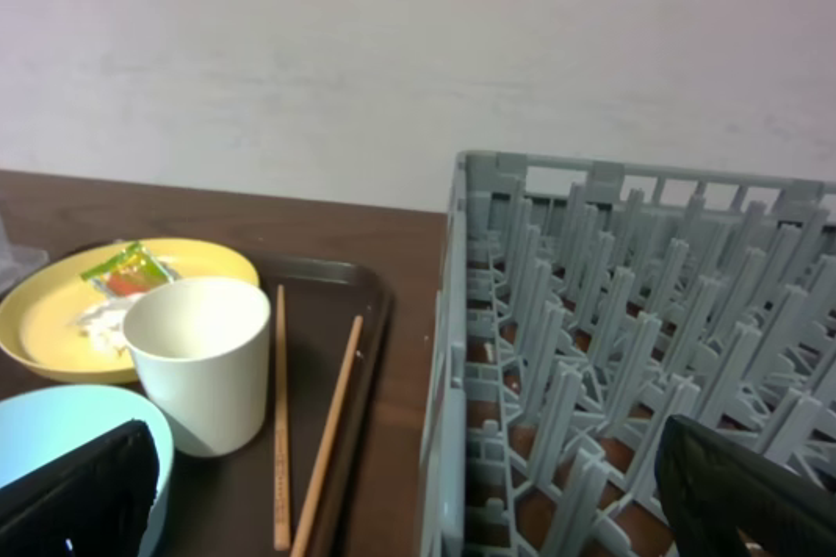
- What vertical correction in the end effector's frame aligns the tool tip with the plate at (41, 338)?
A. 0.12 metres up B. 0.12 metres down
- B
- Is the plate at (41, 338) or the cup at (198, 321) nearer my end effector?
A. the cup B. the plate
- A
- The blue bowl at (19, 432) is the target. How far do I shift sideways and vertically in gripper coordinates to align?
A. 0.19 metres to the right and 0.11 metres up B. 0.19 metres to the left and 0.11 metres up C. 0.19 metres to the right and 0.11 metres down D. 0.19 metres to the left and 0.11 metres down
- D
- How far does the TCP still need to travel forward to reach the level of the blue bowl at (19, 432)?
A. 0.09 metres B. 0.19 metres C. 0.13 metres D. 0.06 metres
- C
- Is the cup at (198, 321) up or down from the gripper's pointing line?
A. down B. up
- A
